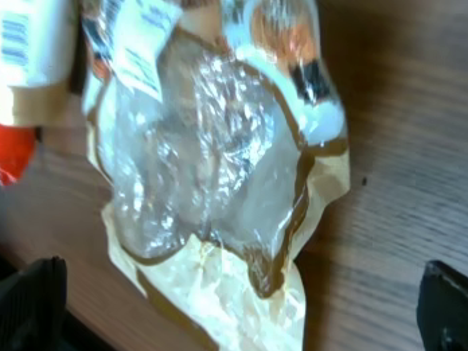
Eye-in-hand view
What side-to-side motion aligns the claw with the packet at [211, 106] (inches)?
Answer: From here, 0.4 in to the left.
Quick one: depth of the packet at [211, 106] (inches)?
Answer: Roughly 5.9 in.
wrist camera vertical offset from the gripper's centerline to the packet at [211, 106]
(Unit: inches)
Answer: Roughly 0.6 in up.
